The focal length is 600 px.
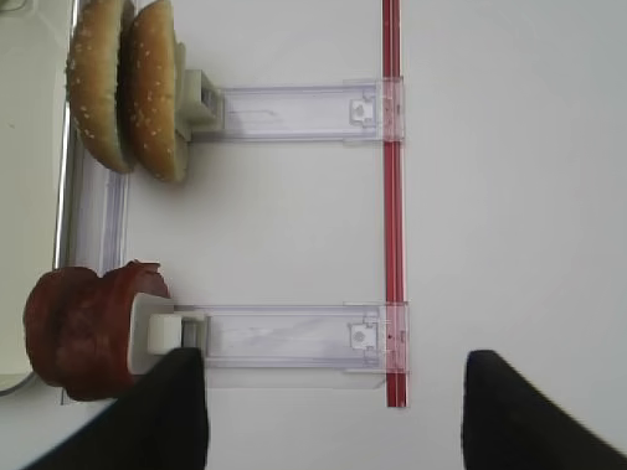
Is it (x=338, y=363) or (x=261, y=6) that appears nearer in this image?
(x=338, y=363)

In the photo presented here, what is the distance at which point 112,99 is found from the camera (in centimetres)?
27.9

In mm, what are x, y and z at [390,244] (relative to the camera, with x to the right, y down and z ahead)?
(44, 6, 343)

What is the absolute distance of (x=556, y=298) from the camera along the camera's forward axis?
32.9 cm

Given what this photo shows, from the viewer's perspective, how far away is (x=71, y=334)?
0.292 metres

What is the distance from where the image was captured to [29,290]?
35.8 centimetres

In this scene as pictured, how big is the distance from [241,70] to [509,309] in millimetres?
211

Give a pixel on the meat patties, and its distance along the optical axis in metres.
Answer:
(86, 330), 0.291 metres

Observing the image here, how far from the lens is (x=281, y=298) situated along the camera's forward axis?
0.343m

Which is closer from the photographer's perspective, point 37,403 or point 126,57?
point 126,57

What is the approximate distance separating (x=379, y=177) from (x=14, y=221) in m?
0.216

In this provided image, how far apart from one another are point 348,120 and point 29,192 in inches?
7.64

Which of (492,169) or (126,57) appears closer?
(126,57)

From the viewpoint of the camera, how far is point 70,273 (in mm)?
306

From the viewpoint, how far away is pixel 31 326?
285mm

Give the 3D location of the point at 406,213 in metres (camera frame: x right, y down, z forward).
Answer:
(0.053, -0.012, 0.345)

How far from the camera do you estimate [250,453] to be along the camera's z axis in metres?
0.330

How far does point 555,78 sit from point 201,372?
1.001 feet
